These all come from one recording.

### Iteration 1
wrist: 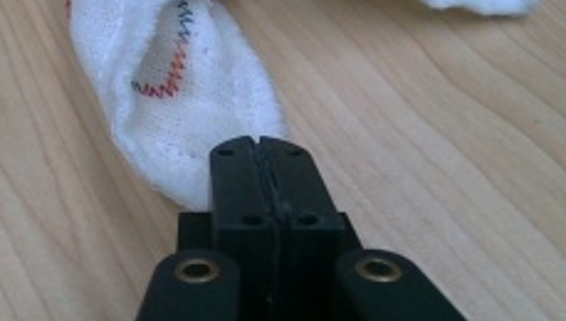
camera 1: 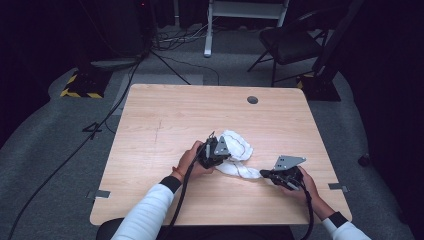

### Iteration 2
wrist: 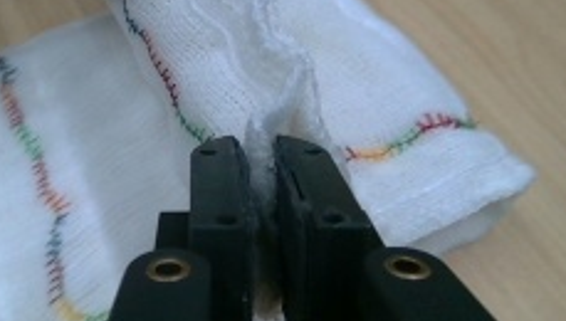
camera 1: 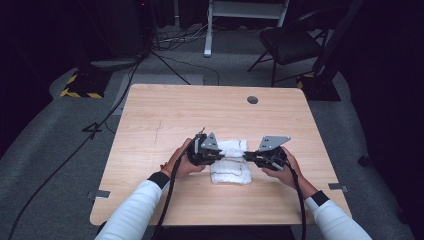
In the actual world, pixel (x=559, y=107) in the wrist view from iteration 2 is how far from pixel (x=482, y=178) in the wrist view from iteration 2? approximately 0.073 m
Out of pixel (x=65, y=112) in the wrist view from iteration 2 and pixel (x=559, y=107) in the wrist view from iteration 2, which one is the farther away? pixel (x=559, y=107) in the wrist view from iteration 2
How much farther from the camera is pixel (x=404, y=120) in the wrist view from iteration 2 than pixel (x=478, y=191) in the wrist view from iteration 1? 0.043 m
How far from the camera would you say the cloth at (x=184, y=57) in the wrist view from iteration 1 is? approximately 0.110 m
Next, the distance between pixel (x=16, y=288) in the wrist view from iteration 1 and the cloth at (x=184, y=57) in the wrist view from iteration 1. approximately 0.059 m
